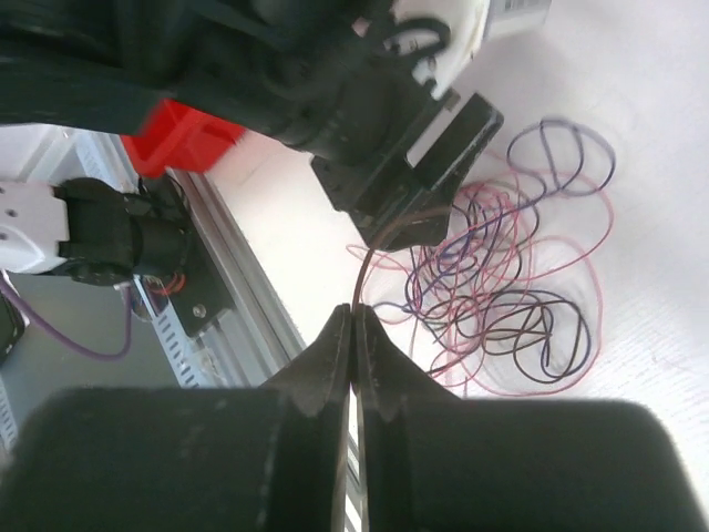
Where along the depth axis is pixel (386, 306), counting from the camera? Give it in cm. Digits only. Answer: 37.9
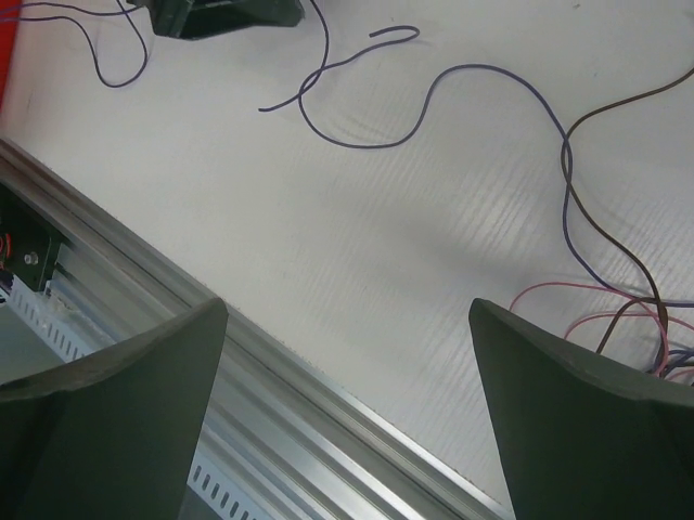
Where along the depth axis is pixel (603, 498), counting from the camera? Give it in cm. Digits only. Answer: 7.4
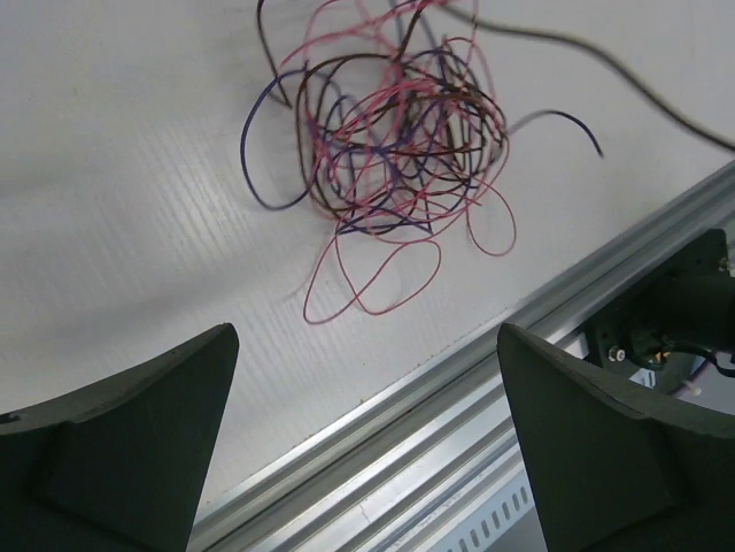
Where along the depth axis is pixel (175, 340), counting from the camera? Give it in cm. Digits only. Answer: 22.6
